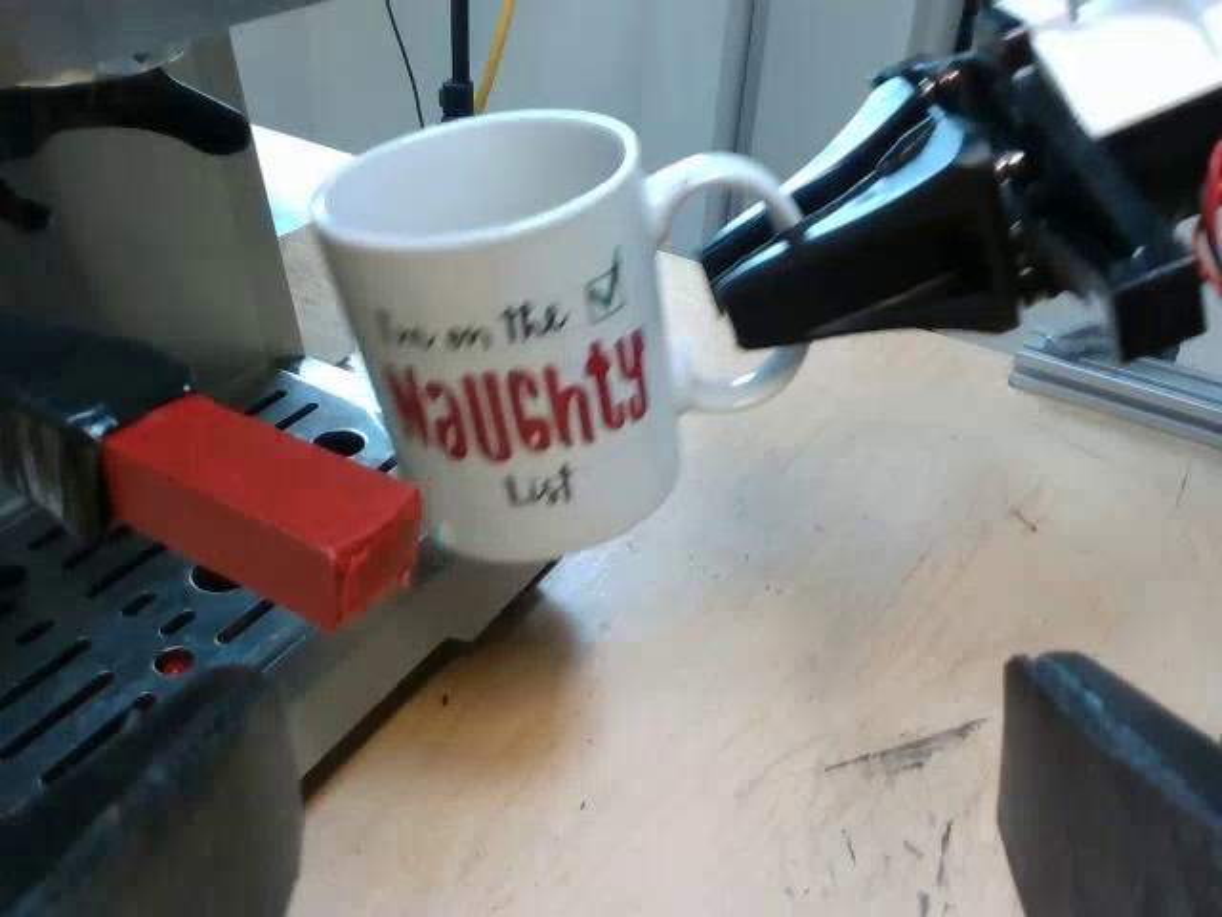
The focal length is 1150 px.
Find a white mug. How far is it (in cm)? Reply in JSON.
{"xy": [518, 344], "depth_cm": 26.8}
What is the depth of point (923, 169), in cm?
28.4
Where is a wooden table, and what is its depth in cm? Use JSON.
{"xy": [860, 574], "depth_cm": 47.4}
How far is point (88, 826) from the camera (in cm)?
8.5
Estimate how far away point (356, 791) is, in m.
0.37
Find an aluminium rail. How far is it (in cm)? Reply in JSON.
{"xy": [1127, 383], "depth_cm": 58.1}
